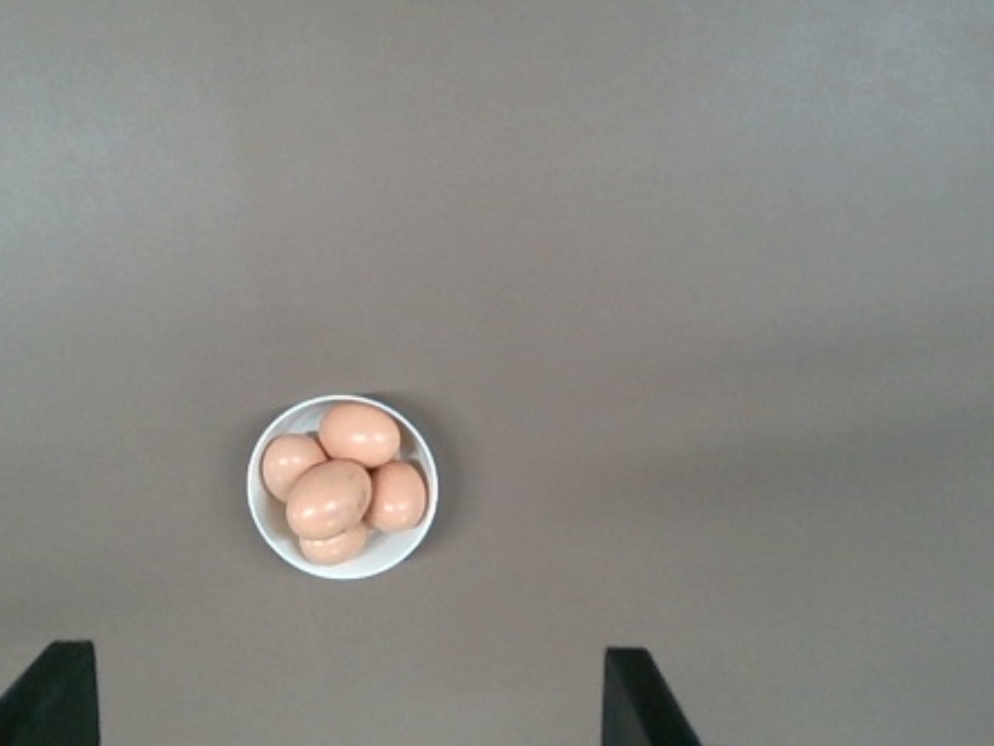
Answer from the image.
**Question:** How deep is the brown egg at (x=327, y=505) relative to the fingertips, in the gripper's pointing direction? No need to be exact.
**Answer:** 34 cm.

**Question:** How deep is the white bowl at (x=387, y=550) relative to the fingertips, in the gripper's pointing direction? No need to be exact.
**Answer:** 37 cm.

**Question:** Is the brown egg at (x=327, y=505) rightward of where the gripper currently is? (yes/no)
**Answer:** No.

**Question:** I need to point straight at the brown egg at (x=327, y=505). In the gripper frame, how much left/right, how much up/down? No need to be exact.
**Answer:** 4 cm to the left and 7 cm down.

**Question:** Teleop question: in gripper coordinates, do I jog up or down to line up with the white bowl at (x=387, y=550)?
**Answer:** Down.

